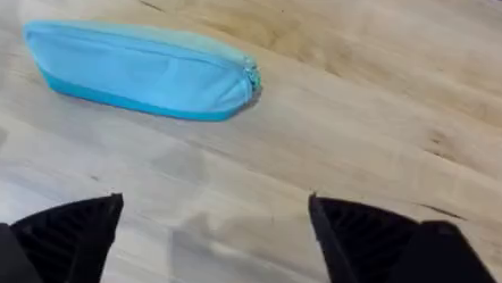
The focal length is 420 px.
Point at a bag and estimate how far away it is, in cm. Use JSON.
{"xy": [141, 68], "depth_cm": 40.6}
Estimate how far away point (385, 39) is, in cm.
48.6
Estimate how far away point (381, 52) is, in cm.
48.4
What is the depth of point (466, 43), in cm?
48.7
